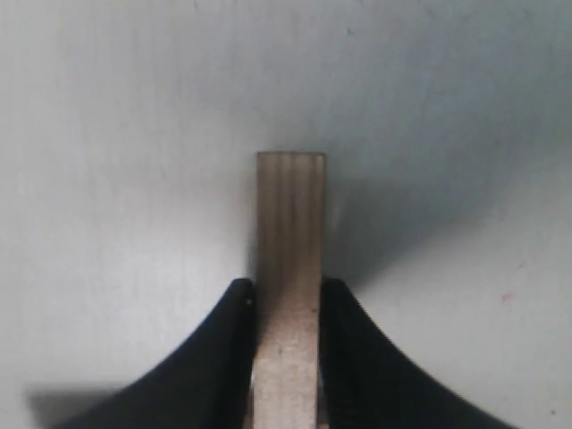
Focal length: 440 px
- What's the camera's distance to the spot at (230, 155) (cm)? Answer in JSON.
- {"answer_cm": 13}
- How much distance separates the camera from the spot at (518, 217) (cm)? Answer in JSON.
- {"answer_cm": 12}
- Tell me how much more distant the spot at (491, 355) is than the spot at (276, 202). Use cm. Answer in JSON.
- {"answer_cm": 3}
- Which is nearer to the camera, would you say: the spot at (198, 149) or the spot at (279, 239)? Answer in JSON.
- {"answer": "spot at (279, 239)"}
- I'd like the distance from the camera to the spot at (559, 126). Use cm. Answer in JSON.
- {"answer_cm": 11}
